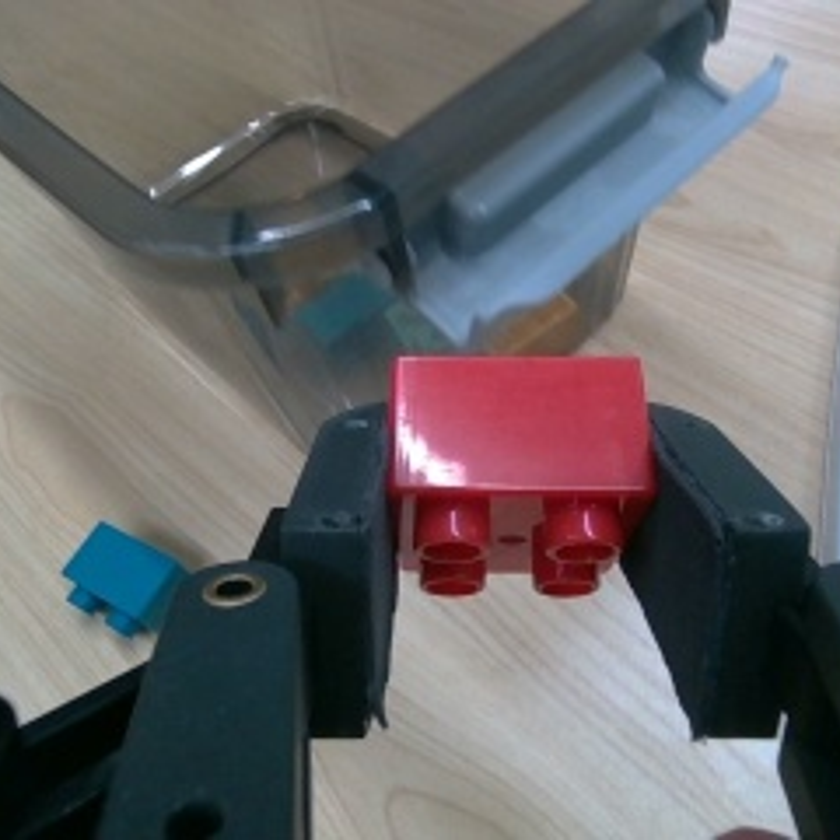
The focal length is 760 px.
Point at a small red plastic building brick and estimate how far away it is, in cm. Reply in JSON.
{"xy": [519, 453], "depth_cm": 8.6}
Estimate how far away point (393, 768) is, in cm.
19.5
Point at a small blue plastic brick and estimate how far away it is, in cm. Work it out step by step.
Pixel: (124, 575)
Edge pixels: (105, 609), (139, 544)
Apparent size = √((139 - 105)² + (609 - 544)²) = 73 px
Physical size ≈ 2.0 cm
Depth = focal length · physical size / apparent size = 760 · 2.0 / 73 = 20.8 cm
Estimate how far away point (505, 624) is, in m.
0.21
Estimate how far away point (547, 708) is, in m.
0.20
